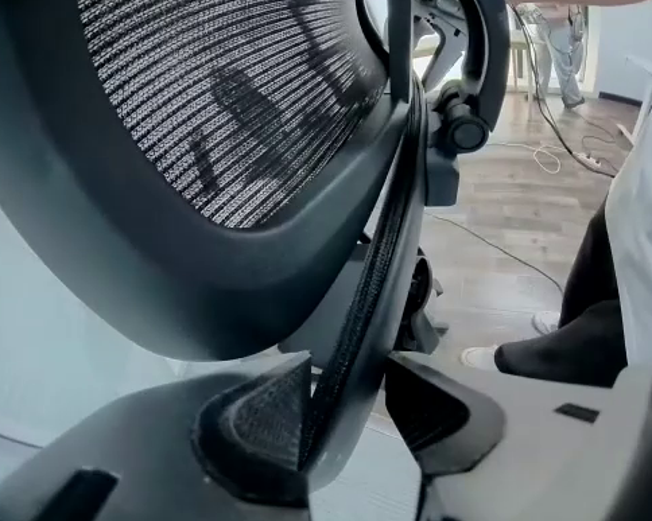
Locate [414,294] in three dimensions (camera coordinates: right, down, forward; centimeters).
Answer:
(18.1, 7.1, 39.2)

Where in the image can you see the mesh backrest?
(225, 59)

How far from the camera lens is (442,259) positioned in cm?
108.9

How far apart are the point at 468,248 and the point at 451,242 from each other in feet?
0.34

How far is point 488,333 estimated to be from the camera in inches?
31.35

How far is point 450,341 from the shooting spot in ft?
2.89

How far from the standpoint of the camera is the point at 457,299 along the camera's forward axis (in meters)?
0.95

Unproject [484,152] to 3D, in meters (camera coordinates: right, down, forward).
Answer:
(1.277, -0.884, 1.242)

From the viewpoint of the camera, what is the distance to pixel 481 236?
101.4 cm

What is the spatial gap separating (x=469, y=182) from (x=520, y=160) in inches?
19.78

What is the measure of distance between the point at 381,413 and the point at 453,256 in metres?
0.94

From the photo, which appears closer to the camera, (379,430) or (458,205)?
(379,430)

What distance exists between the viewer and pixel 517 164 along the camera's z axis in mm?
1045

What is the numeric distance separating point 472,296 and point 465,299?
40mm

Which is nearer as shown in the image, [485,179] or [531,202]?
[531,202]

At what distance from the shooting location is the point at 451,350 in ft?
2.81

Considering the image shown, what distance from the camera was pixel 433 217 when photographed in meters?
1.24
